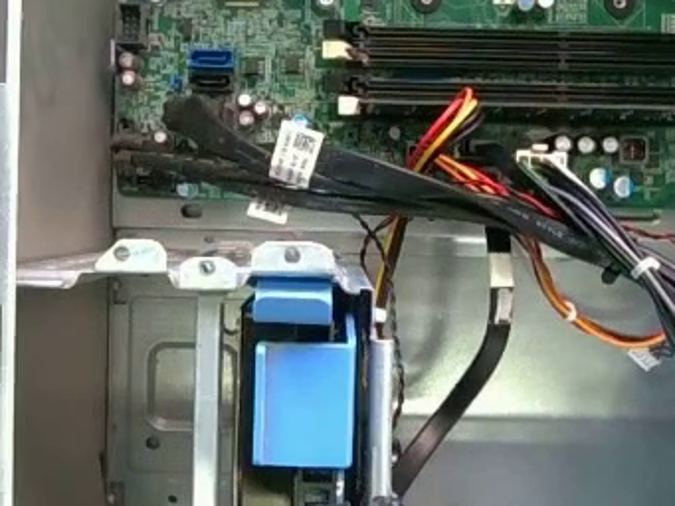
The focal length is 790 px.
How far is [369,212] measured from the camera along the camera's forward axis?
9.58 inches

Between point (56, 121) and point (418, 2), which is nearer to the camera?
point (56, 121)

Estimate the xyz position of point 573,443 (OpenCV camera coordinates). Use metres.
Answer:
(0.096, 0.078, 0.328)

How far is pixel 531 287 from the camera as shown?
1.061 ft

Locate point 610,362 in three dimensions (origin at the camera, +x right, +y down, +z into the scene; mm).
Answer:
(111, 45, 326)

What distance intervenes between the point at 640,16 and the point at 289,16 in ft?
0.444

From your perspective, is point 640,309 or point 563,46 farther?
point 640,309

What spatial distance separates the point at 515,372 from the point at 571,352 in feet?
0.079

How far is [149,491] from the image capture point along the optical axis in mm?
320

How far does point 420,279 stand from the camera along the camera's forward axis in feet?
1.057

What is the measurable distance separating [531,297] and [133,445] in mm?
172

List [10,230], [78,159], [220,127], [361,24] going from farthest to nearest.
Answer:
[361,24] > [78,159] > [220,127] > [10,230]

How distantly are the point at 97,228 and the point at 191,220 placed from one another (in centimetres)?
3.8

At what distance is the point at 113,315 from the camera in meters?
0.317

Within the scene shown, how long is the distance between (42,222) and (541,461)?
21.8 centimetres

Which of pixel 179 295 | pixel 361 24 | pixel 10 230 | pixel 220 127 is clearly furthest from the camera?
pixel 179 295

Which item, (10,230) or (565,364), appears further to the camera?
(565,364)

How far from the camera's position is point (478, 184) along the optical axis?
258 millimetres

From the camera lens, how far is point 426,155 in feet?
0.800

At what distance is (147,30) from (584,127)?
0.171 m

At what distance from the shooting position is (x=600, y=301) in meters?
0.322

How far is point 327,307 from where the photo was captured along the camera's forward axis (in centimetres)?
16.4

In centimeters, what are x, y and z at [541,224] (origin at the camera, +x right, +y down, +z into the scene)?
(6.4, -0.9, 24.8)
